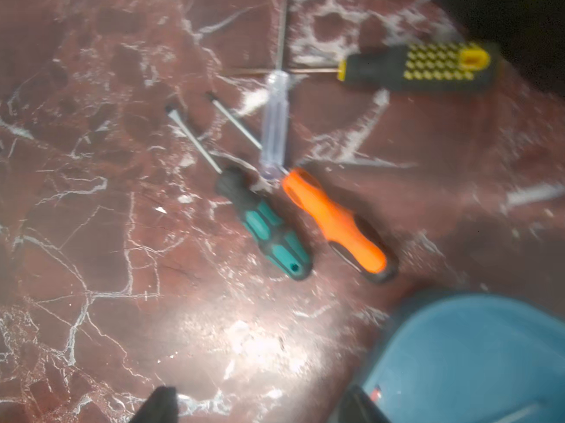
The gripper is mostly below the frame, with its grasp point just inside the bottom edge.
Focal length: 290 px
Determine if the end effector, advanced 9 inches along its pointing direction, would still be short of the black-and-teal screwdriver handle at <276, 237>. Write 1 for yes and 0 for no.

0

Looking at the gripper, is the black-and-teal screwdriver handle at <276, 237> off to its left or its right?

right

